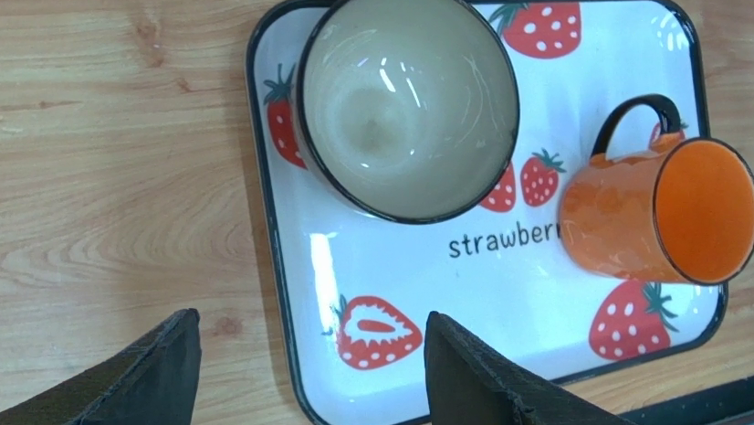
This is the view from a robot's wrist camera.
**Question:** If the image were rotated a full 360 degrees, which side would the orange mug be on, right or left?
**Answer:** Right.

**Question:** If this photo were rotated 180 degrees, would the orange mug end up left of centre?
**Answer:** Yes.

